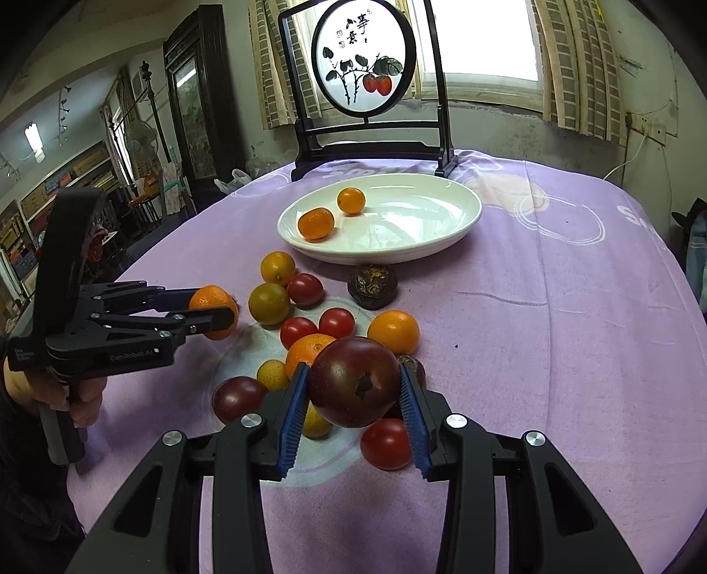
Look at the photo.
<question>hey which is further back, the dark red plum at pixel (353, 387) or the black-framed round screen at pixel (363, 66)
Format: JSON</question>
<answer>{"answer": "black-framed round screen"}</answer>
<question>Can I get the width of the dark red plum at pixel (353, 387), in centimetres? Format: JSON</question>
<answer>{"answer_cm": 3.7}</answer>
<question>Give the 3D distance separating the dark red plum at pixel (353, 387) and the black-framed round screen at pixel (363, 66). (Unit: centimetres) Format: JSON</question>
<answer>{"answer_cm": 58.0}</answer>
